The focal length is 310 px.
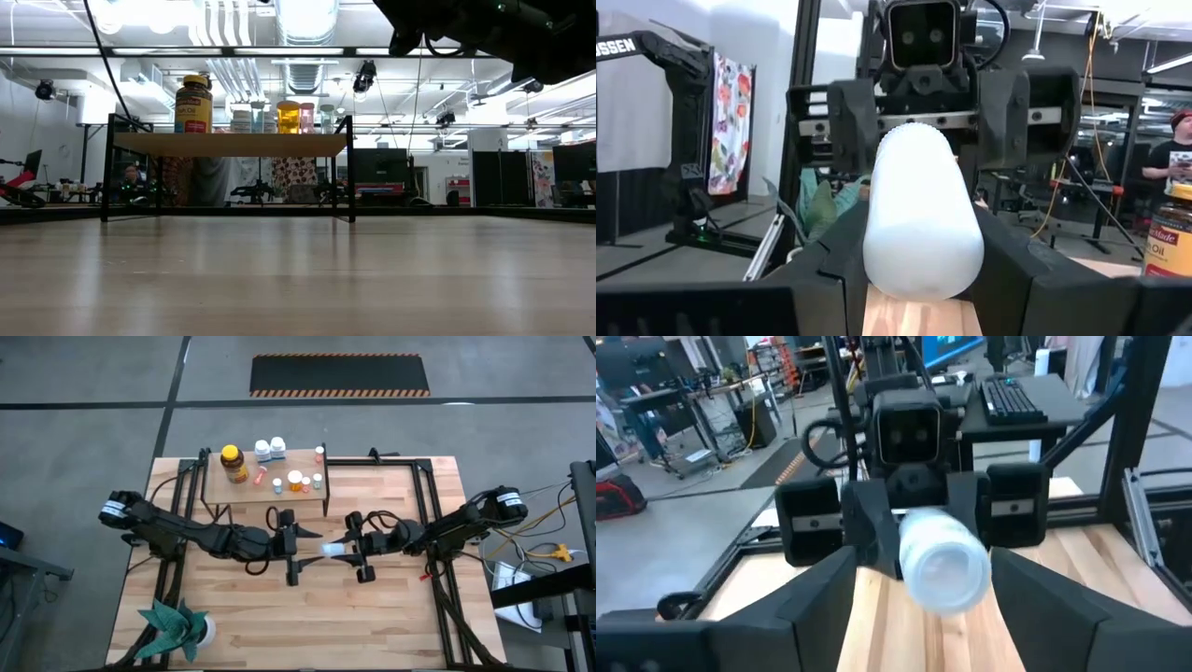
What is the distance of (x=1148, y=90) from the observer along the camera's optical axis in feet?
14.158

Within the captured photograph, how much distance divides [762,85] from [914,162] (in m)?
4.338

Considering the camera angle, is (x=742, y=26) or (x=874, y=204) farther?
(x=742, y=26)

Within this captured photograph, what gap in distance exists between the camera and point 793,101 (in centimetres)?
19.7

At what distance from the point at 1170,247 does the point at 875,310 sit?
42.4 centimetres

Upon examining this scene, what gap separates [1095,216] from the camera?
173.87 inches

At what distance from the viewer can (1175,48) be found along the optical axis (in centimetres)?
423.1

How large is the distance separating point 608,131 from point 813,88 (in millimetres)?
2964

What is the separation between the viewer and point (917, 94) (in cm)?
19.8

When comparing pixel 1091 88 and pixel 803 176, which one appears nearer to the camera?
pixel 803 176

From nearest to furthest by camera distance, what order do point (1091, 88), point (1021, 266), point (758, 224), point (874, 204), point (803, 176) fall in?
point (1021, 266)
point (874, 204)
point (803, 176)
point (758, 224)
point (1091, 88)

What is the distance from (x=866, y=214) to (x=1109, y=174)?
5.334m

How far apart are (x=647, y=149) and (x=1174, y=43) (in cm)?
638.1

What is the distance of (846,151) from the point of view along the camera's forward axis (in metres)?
0.171

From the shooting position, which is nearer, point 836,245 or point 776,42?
point 836,245

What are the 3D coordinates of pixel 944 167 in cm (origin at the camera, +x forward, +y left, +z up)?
(9.9, -1.6, 0.0)

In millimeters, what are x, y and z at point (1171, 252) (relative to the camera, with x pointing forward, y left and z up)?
(353, -318, -97)

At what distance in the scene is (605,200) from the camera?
7.984 ft

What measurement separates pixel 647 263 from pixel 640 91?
1394mm

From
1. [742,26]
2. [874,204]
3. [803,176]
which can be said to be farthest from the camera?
[742,26]

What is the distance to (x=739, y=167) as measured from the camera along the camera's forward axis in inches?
153.53

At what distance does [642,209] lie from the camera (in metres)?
2.762

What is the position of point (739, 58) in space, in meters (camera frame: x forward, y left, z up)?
(3.897, 1.974, 1.399)
